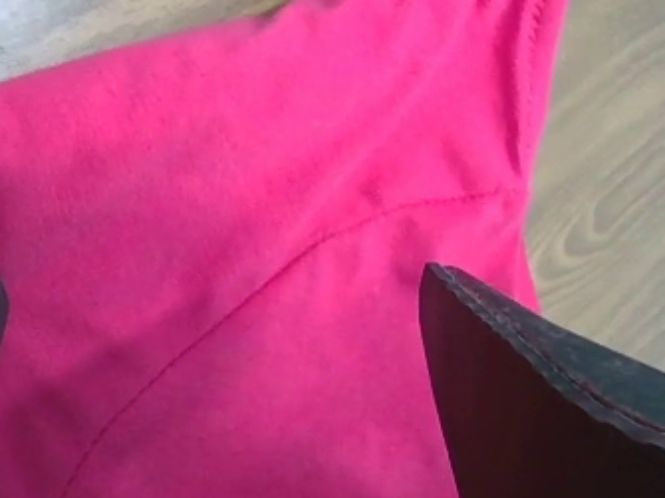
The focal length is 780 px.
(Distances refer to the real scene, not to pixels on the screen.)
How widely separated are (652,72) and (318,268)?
0.222 m

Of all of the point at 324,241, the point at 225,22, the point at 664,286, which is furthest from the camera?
the point at 664,286

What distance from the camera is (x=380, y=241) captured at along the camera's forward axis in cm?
21.6

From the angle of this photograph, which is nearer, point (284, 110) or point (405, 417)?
point (284, 110)

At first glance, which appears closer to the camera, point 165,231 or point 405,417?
point 165,231

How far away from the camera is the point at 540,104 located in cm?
25.8

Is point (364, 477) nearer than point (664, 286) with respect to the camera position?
Yes

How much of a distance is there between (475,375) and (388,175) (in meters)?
0.104

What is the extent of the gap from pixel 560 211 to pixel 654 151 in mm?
82

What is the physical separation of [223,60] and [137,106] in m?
0.025

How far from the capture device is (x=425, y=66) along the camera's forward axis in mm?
220

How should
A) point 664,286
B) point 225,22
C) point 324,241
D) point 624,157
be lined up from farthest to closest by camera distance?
point 664,286
point 624,157
point 324,241
point 225,22

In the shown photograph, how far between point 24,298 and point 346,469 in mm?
96

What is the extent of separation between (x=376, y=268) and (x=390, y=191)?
0.072ft

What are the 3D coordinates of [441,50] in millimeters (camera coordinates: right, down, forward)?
(31, -57, 223)

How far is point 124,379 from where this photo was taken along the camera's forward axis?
0.165m

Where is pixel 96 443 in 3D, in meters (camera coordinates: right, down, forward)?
(-0.050, 0.041, 0.161)

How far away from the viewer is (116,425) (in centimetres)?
16.4

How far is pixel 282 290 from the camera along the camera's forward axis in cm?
19.2

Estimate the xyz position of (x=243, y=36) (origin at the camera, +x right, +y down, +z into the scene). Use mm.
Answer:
(-21, -50, 178)

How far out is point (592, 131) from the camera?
1.038 ft

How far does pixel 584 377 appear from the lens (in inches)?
3.69

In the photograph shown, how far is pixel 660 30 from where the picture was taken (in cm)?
35.4
